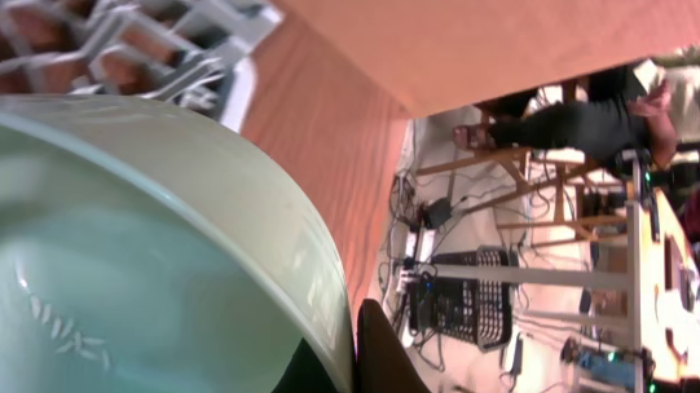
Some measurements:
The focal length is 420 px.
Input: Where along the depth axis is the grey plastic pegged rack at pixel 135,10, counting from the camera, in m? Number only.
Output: 0.29
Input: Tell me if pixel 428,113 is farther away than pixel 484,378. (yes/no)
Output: no
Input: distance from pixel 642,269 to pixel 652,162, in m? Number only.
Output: 0.35
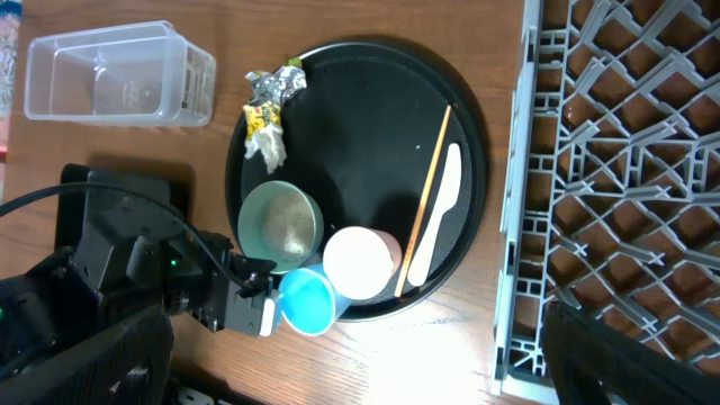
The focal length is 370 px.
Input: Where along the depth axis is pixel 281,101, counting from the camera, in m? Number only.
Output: 0.51
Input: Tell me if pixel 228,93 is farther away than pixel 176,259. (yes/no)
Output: yes
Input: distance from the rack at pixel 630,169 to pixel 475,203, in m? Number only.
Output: 0.15
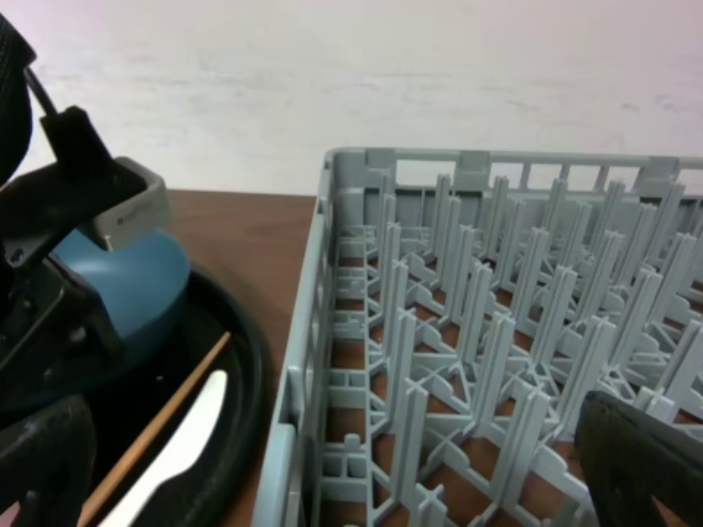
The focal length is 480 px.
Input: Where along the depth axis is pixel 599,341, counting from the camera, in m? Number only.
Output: 0.26
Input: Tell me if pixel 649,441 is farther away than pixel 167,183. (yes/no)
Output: no
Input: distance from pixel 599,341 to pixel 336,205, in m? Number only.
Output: 0.27
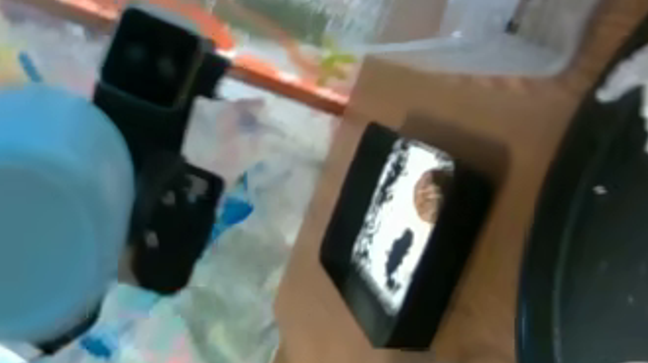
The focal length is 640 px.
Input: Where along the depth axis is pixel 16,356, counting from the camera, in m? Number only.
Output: 0.40
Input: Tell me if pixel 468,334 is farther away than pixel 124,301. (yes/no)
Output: no
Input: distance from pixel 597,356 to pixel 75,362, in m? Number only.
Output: 0.95
